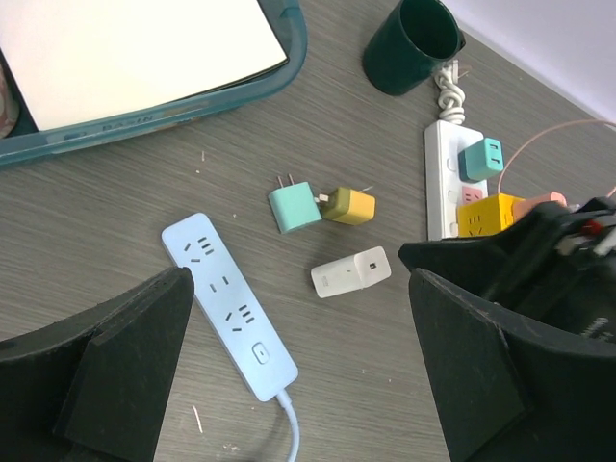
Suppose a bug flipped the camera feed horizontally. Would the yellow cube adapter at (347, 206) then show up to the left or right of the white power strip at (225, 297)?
left
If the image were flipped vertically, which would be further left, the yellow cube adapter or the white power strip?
the white power strip
